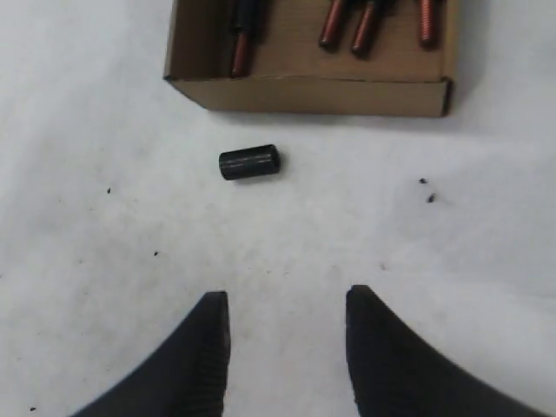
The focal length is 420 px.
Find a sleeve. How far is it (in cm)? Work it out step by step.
Pixel: (249, 162)
Edges: (220, 168), (280, 157)
Span in pixels = √((280 - 220)² + (168 - 157)²) = 61 px
True span ≈ 3.6 cm
Depth = focal length × true span / span in pixels = 420 × 3.6 / 61 = 24.8 cm
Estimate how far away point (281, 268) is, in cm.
24.9
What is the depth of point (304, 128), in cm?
25.8
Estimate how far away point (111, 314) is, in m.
0.276
